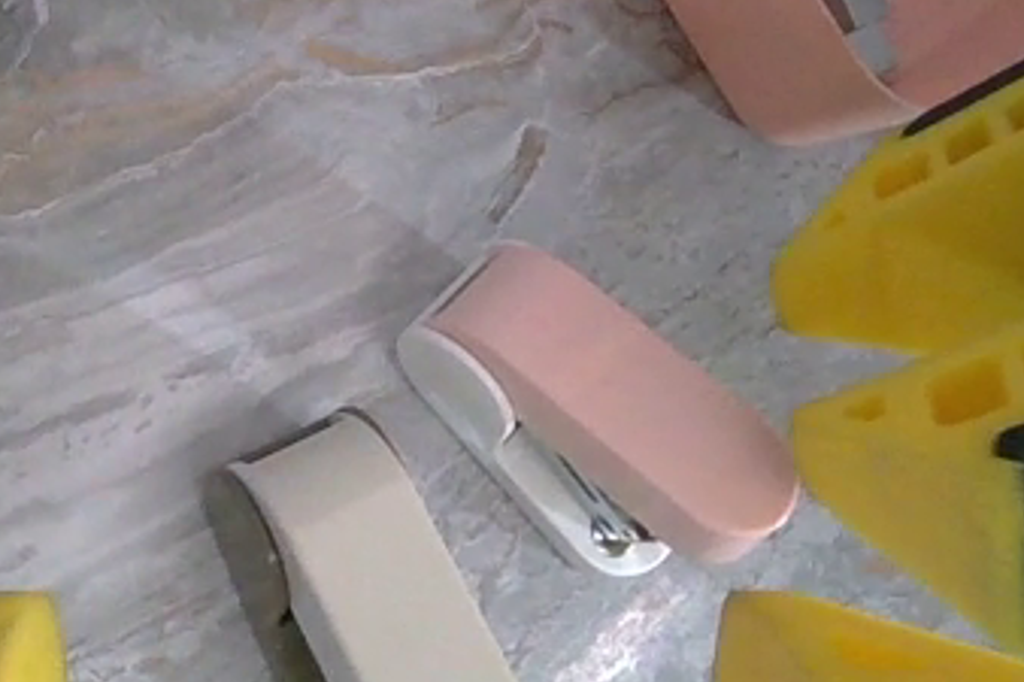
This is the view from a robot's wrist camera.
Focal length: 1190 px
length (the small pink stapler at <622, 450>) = 0.065 m.
